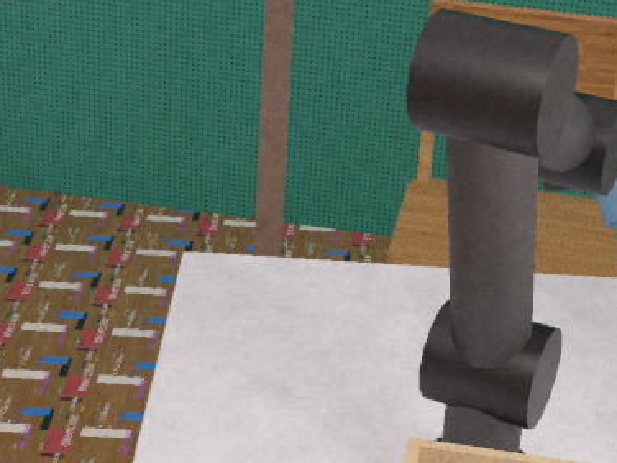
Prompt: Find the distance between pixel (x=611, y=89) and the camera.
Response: Pixel (x=611, y=89) sits about 9.2 feet away.

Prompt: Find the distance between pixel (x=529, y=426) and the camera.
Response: Pixel (x=529, y=426) sits about 4.4 feet away.

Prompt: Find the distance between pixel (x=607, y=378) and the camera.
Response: Pixel (x=607, y=378) sits about 5.5 feet away.

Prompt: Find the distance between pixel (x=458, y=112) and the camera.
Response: Pixel (x=458, y=112) sits about 3.7 feet away.

